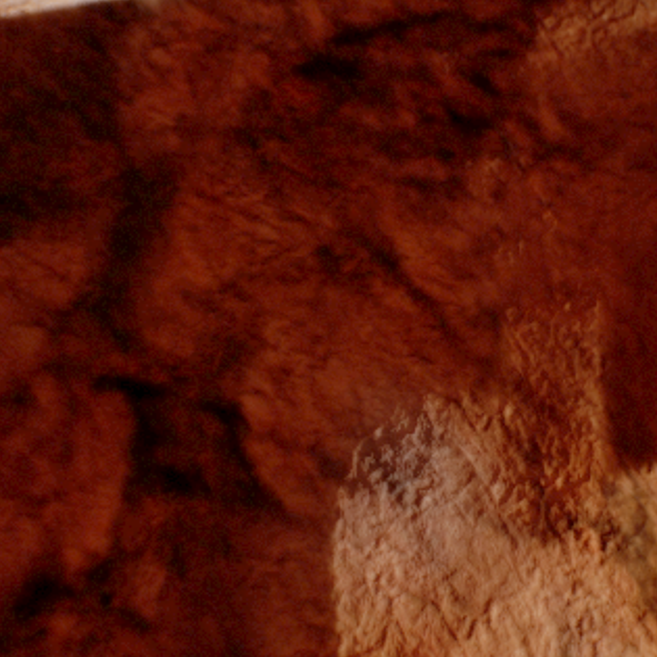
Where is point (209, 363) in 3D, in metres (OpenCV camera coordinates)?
(-0.48, 0.16, 3.02)

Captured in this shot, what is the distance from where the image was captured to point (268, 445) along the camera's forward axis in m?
2.93

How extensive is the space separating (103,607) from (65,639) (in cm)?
14

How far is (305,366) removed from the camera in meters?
3.08

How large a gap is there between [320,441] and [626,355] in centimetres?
166

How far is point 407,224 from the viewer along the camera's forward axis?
3411mm

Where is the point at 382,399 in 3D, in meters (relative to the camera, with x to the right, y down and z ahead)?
(0.27, 0.33, 3.06)

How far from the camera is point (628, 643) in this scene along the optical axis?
8.62 feet

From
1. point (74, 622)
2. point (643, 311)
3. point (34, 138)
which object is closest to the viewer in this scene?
point (74, 622)

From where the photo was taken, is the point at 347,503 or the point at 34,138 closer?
the point at 347,503

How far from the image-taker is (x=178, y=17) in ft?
11.7

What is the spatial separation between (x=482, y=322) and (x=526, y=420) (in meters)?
0.54

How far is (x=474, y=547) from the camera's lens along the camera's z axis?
2.79 metres

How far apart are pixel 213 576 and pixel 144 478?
1.53 ft

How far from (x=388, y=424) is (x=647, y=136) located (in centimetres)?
225

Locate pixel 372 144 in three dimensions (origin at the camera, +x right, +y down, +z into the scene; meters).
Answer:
(0.25, -0.95, 3.53)

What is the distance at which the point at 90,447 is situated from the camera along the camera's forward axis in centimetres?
277

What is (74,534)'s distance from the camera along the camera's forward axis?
2598mm

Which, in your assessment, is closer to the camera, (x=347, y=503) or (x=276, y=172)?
(x=347, y=503)

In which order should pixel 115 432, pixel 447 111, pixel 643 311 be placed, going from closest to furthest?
pixel 115 432 → pixel 643 311 → pixel 447 111

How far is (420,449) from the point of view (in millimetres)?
2964

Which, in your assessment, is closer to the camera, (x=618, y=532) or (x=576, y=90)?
(x=618, y=532)

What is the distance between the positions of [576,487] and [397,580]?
97 cm
